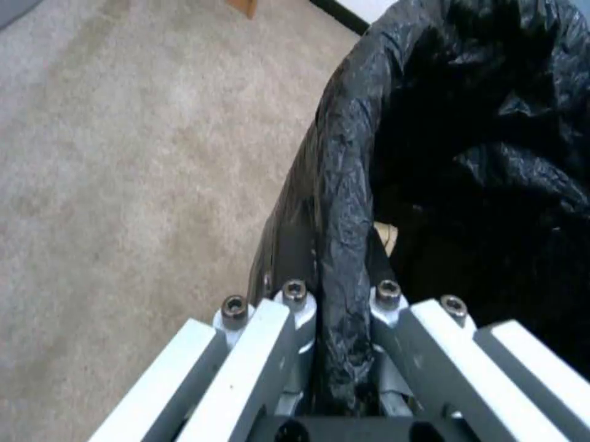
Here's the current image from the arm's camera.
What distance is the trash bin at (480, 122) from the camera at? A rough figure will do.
Roughly 7 inches from the viewpoint.
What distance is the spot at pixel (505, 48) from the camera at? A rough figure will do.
Roughly 6 inches from the viewpoint.
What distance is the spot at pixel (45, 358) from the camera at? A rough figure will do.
Roughly 14 inches from the viewpoint.
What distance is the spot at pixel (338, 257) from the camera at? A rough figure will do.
Roughly 4 inches from the viewpoint.
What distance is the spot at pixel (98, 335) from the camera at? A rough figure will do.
Roughly 15 inches from the viewpoint.
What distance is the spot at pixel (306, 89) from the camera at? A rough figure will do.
Roughly 35 inches from the viewpoint.
